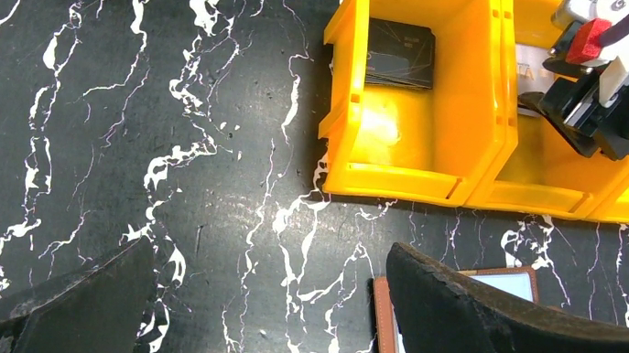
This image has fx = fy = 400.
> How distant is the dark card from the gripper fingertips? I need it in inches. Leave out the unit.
11.0
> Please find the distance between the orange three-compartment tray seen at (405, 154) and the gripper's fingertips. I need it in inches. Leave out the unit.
9.6
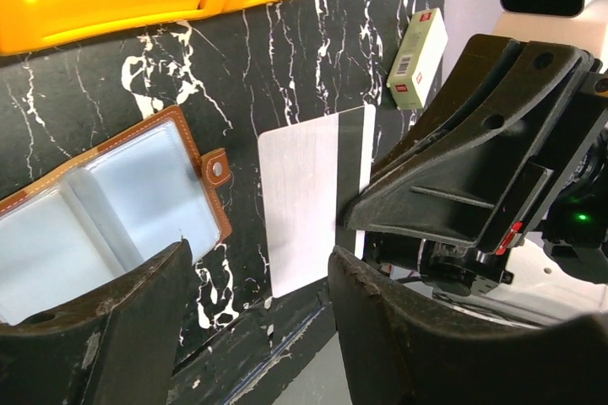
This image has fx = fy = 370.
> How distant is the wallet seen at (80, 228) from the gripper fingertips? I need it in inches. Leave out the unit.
4.1
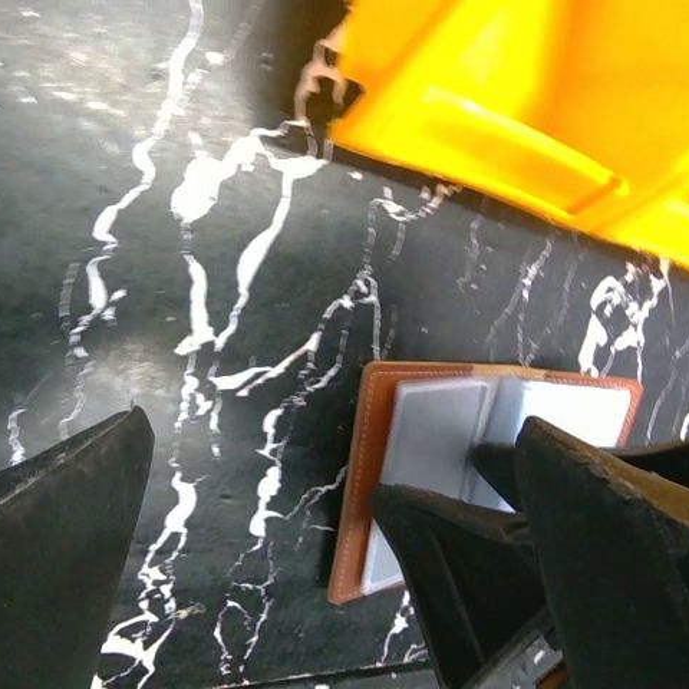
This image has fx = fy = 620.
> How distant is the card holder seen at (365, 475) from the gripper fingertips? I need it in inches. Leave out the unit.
4.4
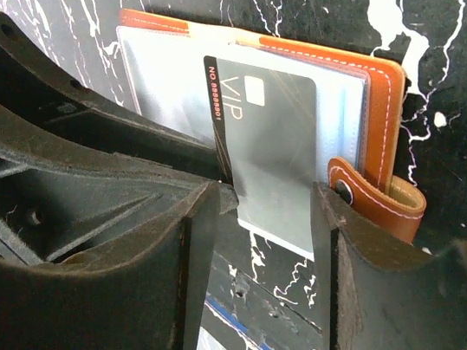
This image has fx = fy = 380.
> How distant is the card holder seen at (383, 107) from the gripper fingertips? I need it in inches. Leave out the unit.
2.3
